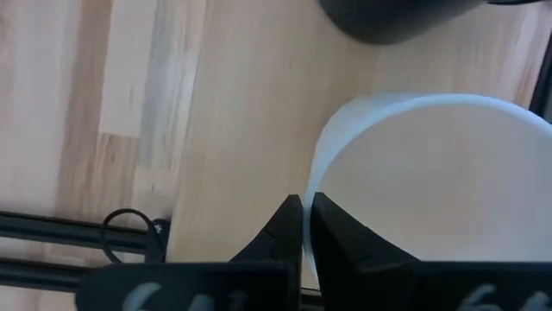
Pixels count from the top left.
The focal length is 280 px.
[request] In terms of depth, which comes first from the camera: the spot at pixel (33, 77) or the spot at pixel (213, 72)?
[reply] spot at pixel (213, 72)
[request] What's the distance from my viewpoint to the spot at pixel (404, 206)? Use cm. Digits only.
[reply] 14.3
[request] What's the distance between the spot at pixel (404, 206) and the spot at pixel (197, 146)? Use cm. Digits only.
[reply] 12.1
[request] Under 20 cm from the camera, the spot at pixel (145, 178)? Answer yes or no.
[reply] no
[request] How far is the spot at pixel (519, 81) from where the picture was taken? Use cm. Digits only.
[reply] 32.2
